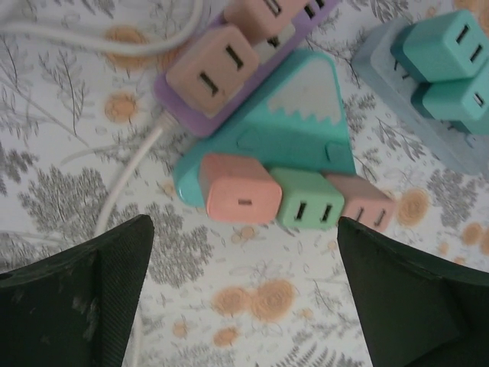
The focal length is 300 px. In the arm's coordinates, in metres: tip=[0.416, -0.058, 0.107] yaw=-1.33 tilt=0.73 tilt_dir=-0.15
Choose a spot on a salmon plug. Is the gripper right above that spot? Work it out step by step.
Salmon plug: pixel (241, 199)
Spot straight below the gripper: (232, 210)
Error right in the image ~ 0.005 m
Error up in the image ~ 0.006 m
Image right, in the arm's axes = (cos(yaw), sin(yaw)) = (cos(-1.33), sin(-1.33)) = (0.238, -0.971)
Image up, in the arm's axes = (-sin(yaw), cos(yaw)) = (0.971, 0.238)
Move = error right * image right + error up * image up = 0.005 * (0.238, -0.971) + 0.006 * (0.971, 0.238) = (0.007, -0.003) m
Goal = tip + move = (0.416, -0.058) + (0.007, -0.003) = (0.423, -0.061) m
Distance to move = sqrt(0.007**2 + (-0.003)**2) = 0.008 m
Lined up (within 0.02 m)? 0.008 < 0.02, so yes
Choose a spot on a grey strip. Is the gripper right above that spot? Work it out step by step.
Grey strip: pixel (466, 149)
Spot straight below the gripper: (232, 210)
Error right in the image ~ 0.238 m
Error up in the image ~ 0.023 m
Image right, in the arm's axes = (cos(yaw), sin(yaw)) = (cos(-1.33), sin(-1.33)) = (0.238, -0.971)
Image up, in the arm's axes = (-sin(yaw), cos(yaw)) = (0.971, 0.238)
Move = error right * image right + error up * image up = 0.238 * (0.238, -0.971) + 0.023 * (0.971, 0.238) = (0.079, -0.226) m
Goal = tip + move = (0.416, -0.058) + (0.079, -0.226) = (0.495, -0.284) m
Distance to move = sqrt(0.079**2 + (-0.226)**2) = 0.239 m
Lined up (within 0.02 m)? 0.239 >= 0.02, so no
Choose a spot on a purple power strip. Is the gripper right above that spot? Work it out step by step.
Purple power strip: pixel (246, 91)
Spot straight below the gripper: (232, 210)
Error right in the image ~ 0.022 m
Error up in the image ~ 0.068 m
Image right, in the arm's axes = (cos(yaw), sin(yaw)) = (cos(-1.33), sin(-1.33)) = (0.238, -0.971)
Image up, in the arm's axes = (-sin(yaw), cos(yaw)) = (0.971, 0.238)
Move = error right * image right + error up * image up = 0.022 * (0.238, -0.971) + 0.068 * (0.971, 0.238) = (0.071, -0.005) m
Goal = tip + move = (0.416, -0.058) + (0.071, -0.005) = (0.487, -0.063) m
Distance to move = sqrt(0.071**2 + (-0.005)**2) = 0.071 m
Lined up (within 0.02 m)? 0.071 >= 0.02, so no
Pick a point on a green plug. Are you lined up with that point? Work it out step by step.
Green plug: pixel (309, 200)
Spot straight below the gripper: (232, 210)
Error right in the image ~ 0.045 m
Error up in the image ~ 0.003 m
Image right, in the arm's axes = (cos(yaw), sin(yaw)) = (cos(-1.33), sin(-1.33)) = (0.238, -0.971)
Image up, in the arm's axes = (-sin(yaw), cos(yaw)) = (0.971, 0.238)
Move = error right * image right + error up * image up = 0.045 * (0.238, -0.971) + 0.003 * (0.971, 0.238) = (0.014, -0.043) m
Goal = tip + move = (0.416, -0.058) + (0.014, -0.043) = (0.430, -0.101) m
Distance to move = sqrt(0.014**2 + (-0.043)**2) = 0.045 m
Lined up (within 0.02 m)? 0.045 >= 0.02, so no
